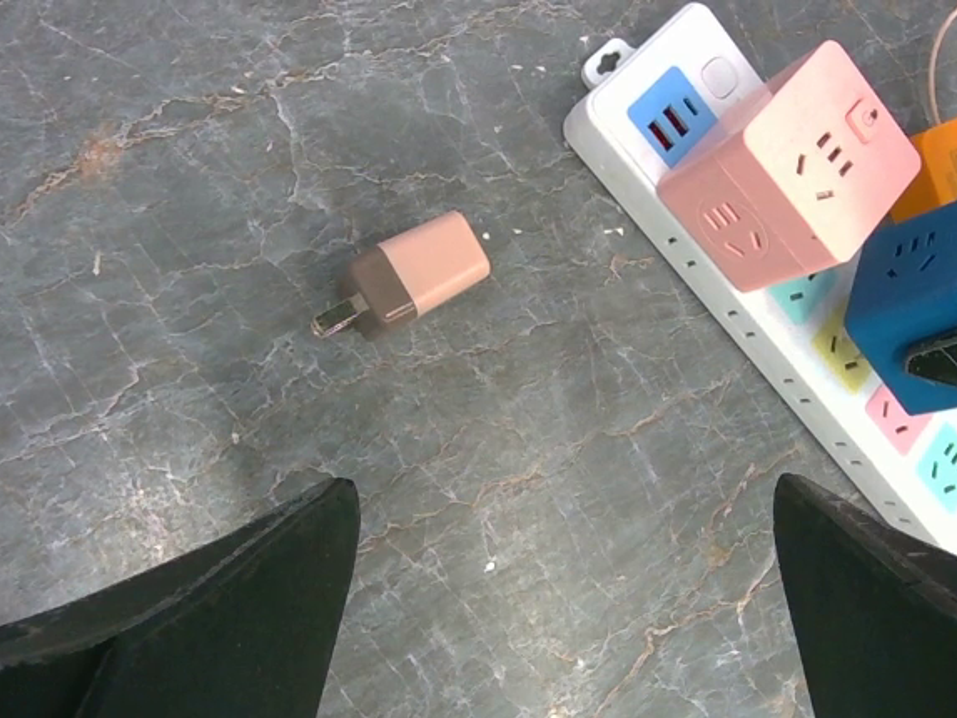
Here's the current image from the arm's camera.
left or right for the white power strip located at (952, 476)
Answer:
Confirmed: right.
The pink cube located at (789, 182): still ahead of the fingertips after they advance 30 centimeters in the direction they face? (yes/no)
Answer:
no
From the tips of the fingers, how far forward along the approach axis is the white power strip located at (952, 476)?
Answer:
Roughly 112 millimeters.
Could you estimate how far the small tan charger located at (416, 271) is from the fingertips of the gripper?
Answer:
Around 120 millimeters to the small tan charger located at (416, 271).
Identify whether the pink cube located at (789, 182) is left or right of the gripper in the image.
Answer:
For the pink cube located at (789, 182), it's right.
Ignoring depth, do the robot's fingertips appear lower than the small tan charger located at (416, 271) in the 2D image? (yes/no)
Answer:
Yes.
